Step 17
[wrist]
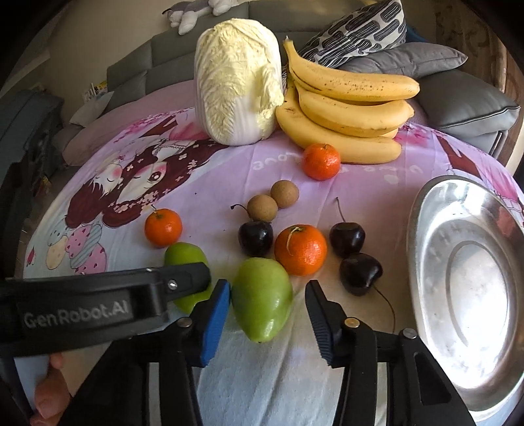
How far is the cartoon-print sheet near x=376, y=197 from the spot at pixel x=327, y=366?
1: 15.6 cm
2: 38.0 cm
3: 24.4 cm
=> 1: 15.6 cm
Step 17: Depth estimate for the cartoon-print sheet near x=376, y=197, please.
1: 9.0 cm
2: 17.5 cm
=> 2: 17.5 cm
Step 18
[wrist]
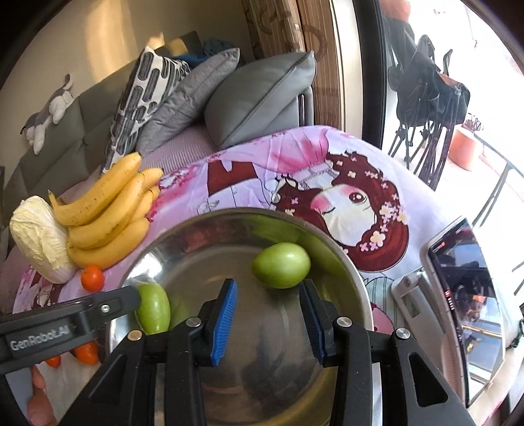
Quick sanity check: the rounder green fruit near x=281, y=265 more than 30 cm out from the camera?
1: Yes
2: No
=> 2: No
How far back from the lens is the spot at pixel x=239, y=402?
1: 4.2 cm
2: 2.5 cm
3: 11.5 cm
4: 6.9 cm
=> 3: 11.5 cm
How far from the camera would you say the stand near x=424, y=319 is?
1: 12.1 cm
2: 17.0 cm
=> 1: 12.1 cm
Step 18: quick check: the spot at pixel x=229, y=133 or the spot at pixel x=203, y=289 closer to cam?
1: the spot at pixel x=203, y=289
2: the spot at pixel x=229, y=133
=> 1: the spot at pixel x=203, y=289
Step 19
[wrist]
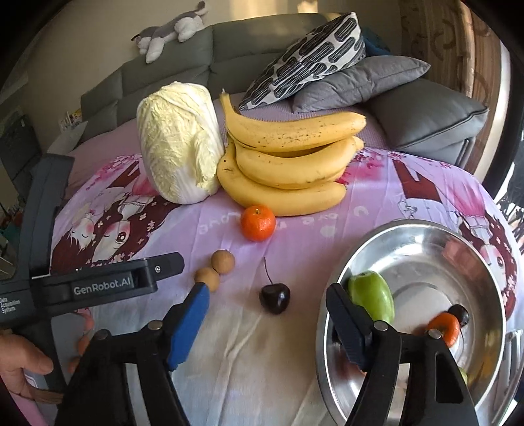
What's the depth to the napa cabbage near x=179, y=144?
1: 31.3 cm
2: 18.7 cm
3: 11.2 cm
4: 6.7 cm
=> 2: 18.7 cm
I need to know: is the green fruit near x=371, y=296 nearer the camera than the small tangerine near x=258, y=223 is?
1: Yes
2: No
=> 1: Yes
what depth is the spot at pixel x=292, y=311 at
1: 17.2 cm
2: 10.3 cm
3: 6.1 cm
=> 1: 17.2 cm
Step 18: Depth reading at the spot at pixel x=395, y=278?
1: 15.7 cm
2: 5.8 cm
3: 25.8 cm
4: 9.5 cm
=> 1: 15.7 cm
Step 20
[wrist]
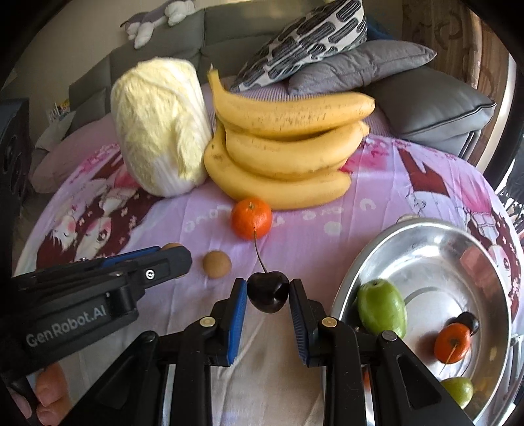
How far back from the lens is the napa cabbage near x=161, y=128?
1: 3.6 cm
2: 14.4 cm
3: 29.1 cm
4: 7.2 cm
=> 2: 14.4 cm
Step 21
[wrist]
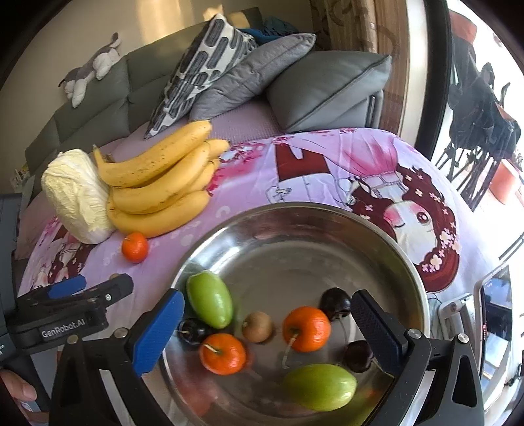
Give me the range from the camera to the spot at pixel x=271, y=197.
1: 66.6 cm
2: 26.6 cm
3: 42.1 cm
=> 2: 26.6 cm
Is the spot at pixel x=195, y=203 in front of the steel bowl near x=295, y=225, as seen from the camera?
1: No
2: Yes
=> 1: No
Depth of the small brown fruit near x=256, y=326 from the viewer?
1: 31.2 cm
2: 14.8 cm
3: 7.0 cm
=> 2: 14.8 cm
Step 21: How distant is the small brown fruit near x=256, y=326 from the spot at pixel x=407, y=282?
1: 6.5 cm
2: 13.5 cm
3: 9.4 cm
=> 2: 13.5 cm
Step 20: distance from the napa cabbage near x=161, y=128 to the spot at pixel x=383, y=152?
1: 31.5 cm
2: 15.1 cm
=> 1: 31.5 cm
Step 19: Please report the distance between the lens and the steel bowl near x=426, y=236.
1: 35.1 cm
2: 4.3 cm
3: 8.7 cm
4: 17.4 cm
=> 4: 17.4 cm
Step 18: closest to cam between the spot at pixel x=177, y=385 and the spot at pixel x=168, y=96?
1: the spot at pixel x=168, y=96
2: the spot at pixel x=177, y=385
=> 2: the spot at pixel x=177, y=385
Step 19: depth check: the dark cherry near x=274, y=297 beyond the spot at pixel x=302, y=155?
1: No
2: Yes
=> 1: No
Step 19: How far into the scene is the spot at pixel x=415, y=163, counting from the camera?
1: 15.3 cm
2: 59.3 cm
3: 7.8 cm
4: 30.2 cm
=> 4: 30.2 cm
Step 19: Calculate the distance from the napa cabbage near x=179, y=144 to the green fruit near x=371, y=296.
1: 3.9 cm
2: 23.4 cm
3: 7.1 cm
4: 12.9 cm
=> 2: 23.4 cm
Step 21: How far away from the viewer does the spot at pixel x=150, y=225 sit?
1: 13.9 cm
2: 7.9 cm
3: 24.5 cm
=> 3: 24.5 cm
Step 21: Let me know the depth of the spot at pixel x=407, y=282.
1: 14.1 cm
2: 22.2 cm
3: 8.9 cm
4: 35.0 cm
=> 1: 14.1 cm
